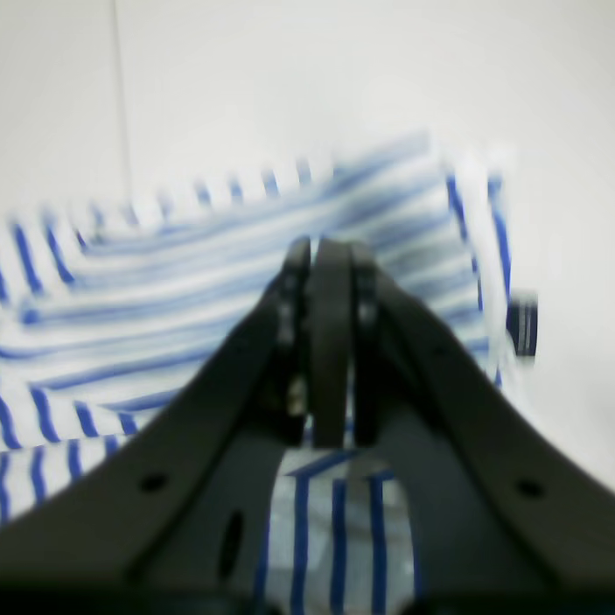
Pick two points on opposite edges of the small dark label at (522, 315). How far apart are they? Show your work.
Physical span ≈ 3.1 cm
Endpoints: (522, 292), (522, 357)
Span in pixels = 357 − 292 = 65 px
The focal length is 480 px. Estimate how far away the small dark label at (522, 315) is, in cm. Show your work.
Distance = focal length × physical span / span in pixels = 480 × 3.1 / 65 = 22.9 cm
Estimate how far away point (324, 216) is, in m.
0.239
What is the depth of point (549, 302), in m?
0.229
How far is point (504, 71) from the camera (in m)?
0.244
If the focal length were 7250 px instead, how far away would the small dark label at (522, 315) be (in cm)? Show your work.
Distance = focal length × physical span / span in pixels = 7250 × 3.1 / 65 = 345.8 cm
